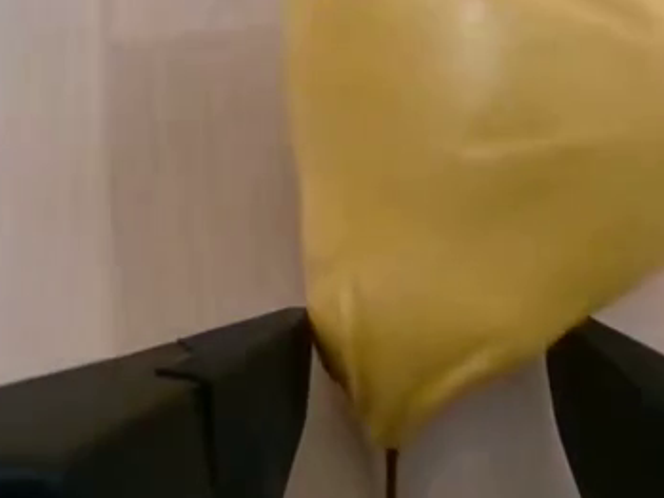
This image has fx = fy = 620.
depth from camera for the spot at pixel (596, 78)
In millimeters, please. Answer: 75 mm.
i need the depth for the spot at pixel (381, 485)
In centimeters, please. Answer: 10.7 cm.
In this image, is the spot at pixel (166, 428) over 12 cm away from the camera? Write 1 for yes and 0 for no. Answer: 0
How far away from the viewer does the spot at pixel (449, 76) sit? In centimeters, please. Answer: 7.9 cm.
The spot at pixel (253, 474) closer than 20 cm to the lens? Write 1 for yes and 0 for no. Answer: 1
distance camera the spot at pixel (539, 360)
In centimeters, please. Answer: 11.4 cm.
